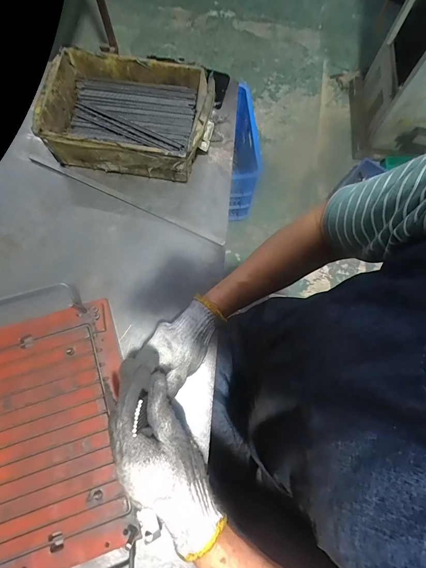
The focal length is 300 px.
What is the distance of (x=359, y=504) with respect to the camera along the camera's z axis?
0.222 metres

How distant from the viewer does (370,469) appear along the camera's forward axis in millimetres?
218

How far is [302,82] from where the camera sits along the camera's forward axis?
1.559 meters

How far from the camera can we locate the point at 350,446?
0.238 meters

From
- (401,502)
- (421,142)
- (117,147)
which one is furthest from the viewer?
(421,142)

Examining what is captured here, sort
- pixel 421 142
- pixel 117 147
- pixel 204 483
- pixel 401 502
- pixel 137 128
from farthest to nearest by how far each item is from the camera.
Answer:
pixel 421 142 → pixel 137 128 → pixel 117 147 → pixel 204 483 → pixel 401 502

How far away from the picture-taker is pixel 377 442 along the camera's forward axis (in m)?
0.217

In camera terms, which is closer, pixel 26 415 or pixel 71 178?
pixel 26 415

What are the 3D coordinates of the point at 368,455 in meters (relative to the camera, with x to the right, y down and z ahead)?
(0.114, 0.125, 0.222)

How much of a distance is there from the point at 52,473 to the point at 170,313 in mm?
247

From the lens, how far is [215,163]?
20.90 inches

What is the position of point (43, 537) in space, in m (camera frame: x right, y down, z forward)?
(-0.201, 0.301, 0.361)

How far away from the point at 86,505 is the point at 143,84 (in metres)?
0.623

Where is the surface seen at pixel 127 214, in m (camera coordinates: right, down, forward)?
(-0.139, -0.113, 0.493)

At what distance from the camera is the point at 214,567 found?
246mm

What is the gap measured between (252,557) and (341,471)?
0.368 ft

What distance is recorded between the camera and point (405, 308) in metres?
0.224

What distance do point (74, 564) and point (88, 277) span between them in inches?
13.94

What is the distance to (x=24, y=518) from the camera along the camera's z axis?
1.196ft

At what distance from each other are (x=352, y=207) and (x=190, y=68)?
1.214 ft

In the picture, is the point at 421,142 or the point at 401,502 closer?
the point at 401,502

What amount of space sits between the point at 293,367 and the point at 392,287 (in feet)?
0.421

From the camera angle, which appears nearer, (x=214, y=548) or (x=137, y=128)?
(x=214, y=548)
